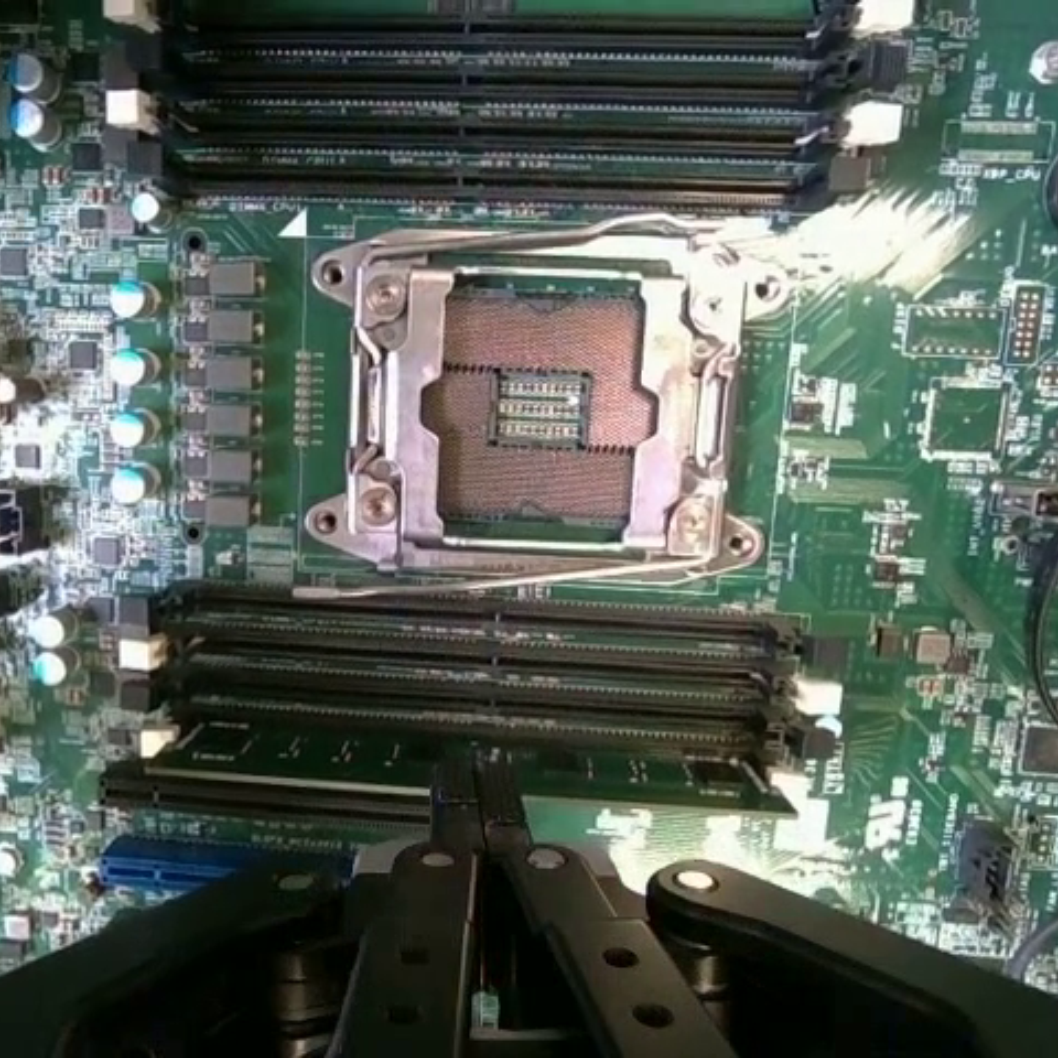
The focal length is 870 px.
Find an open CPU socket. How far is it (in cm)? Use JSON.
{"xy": [534, 411], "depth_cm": 19.2}
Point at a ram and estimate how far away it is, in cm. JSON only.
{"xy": [633, 781], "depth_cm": 18.4}
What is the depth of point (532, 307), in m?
0.188
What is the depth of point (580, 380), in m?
0.189
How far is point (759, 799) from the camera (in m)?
0.179
